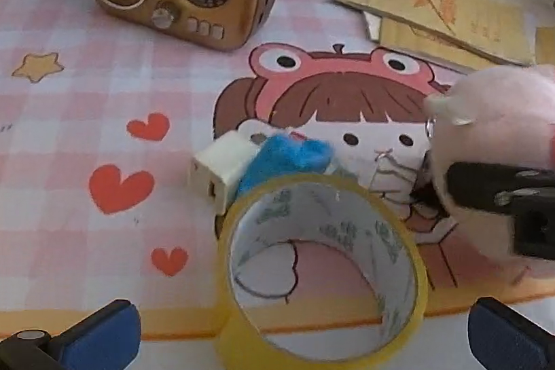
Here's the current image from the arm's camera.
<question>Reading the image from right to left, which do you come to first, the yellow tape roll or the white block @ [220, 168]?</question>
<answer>the yellow tape roll</answer>
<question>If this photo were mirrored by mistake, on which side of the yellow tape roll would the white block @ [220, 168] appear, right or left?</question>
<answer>right</answer>
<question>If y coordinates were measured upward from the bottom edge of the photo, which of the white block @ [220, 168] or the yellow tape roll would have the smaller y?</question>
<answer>the yellow tape roll</answer>
